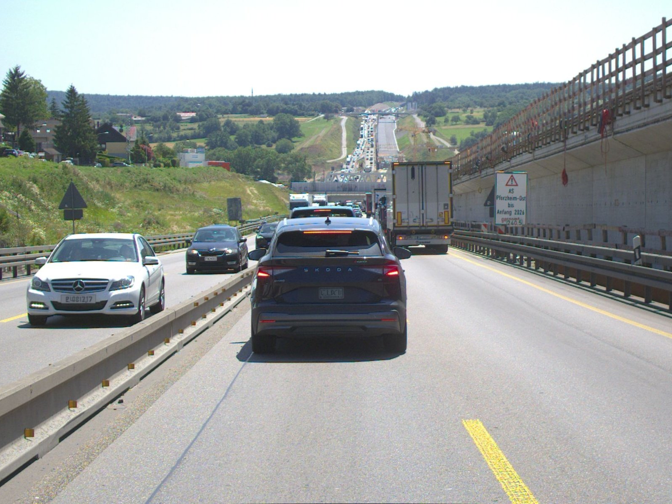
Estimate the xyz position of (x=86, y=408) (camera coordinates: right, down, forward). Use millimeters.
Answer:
(-1862, 1156, 10756)

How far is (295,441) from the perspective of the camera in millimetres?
10038

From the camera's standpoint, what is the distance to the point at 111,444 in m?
10.0

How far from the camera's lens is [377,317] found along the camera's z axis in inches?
616

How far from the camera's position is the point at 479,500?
26.0 feet

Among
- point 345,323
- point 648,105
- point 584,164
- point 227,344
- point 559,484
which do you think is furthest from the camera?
point 584,164

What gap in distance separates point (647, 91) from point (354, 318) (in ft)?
82.2

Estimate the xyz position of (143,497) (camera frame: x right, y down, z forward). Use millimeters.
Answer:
(-1076, 1362, 8034)

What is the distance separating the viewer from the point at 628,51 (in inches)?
1636

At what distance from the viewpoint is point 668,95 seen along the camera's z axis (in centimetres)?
3619

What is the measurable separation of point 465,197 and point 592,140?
1202 cm

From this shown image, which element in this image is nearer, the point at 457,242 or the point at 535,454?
the point at 535,454

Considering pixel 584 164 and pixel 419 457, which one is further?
pixel 584 164

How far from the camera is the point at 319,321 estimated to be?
15676mm

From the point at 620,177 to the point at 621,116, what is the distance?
763cm

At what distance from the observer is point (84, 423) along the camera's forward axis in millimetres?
10672

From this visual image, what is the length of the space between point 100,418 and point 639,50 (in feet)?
104

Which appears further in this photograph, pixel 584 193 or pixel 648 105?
pixel 584 193

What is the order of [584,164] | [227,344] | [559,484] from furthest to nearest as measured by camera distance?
[584,164], [227,344], [559,484]

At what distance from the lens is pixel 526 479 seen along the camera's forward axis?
28.2 feet

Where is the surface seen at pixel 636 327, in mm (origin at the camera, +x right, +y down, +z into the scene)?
(4288, 1068, 20543)

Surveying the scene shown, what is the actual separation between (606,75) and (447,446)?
124ft

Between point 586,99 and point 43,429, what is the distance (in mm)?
42622
